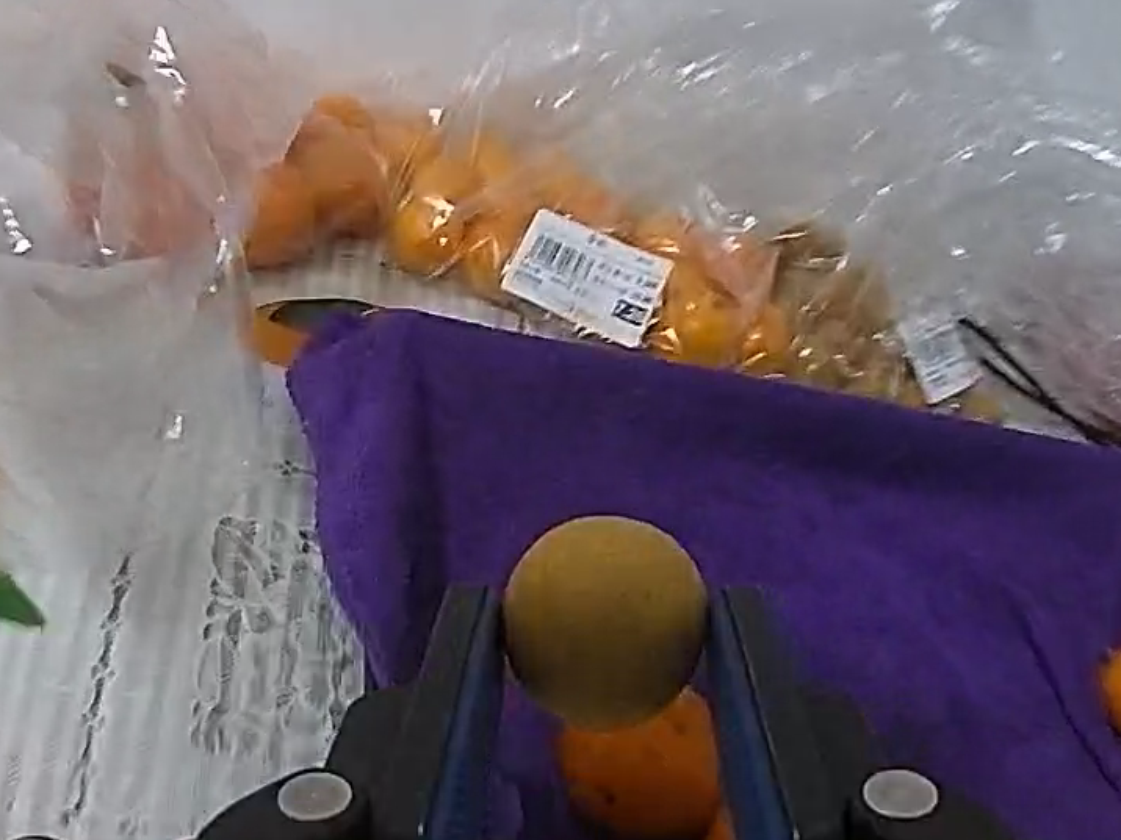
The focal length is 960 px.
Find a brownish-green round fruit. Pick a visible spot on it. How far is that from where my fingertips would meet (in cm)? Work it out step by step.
Where the fingertips would meet: at (599, 619), depth ≈ 13.1 cm
Brownish-green round fruit: at (603, 599), depth ≈ 11.2 cm
Ahead = object depth - fingertip depth = 11.2 - 13.1 = -1.9 cm
Right of the fingertips ≈ 0.0 cm
Down from the fingertips ≈ -0.7 cm
Distance = √(ahead² + right² + down²) = √((-1.9)² + 0.0² + (-0.7)²) = 2.0 cm
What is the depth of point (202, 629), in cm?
22.3
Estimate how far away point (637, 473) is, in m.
0.31
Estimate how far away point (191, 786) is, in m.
0.19
